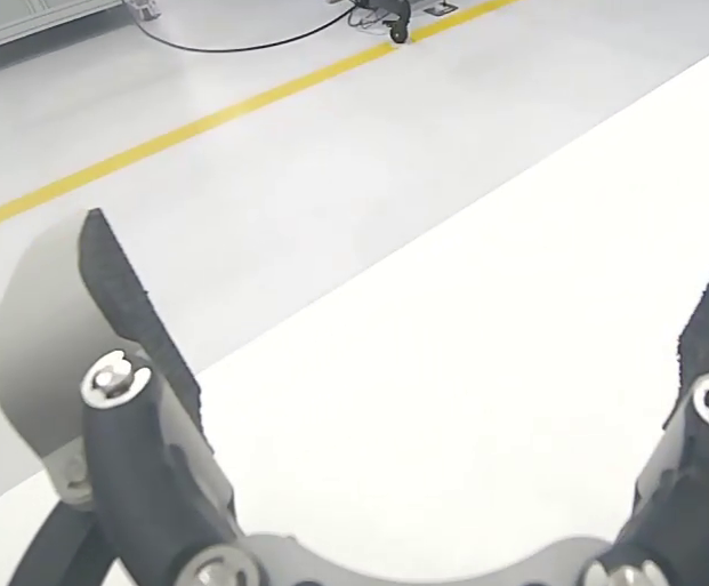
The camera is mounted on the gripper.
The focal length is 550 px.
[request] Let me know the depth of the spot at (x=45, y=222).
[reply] roughly 64.1 in
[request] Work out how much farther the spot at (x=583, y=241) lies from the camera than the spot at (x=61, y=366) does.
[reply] roughly 12.4 in
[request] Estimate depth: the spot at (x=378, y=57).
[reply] roughly 79.4 in
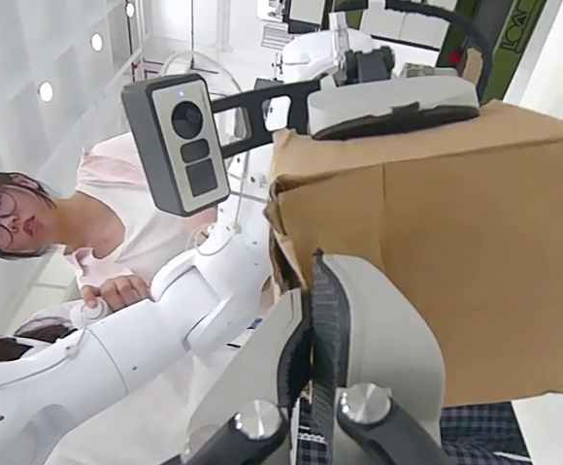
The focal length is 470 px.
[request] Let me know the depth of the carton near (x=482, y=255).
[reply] roughly 5.4 in
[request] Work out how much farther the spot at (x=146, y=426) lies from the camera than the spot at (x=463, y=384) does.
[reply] roughly 22.7 in
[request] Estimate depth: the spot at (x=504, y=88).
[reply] roughly 35.1 in
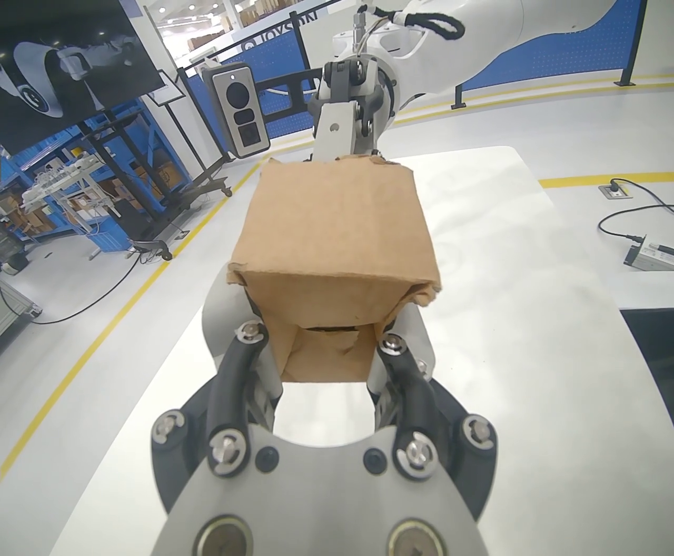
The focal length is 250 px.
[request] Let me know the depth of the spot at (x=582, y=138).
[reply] roughly 59.2 in
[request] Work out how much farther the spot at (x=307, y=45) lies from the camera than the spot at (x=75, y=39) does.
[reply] roughly 37.7 in
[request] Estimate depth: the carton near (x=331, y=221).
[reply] roughly 3.4 in
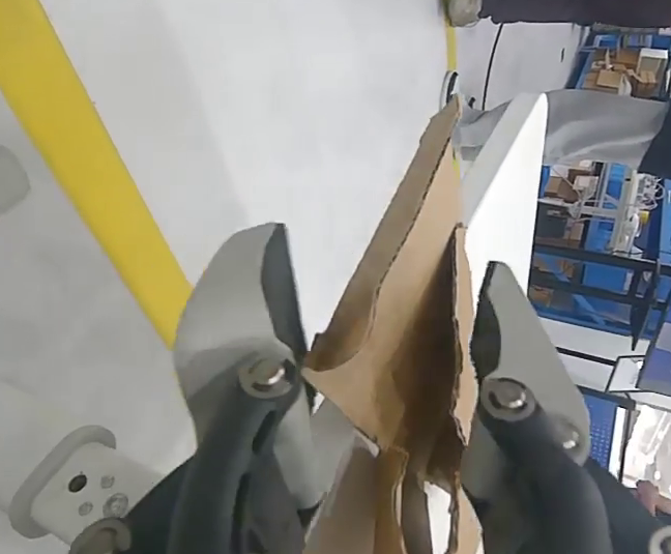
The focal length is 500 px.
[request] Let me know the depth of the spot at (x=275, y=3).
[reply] roughly 38.2 in
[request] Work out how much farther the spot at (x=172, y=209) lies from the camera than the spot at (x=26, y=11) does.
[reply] roughly 10.2 in
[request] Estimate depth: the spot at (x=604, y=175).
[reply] roughly 119.3 in
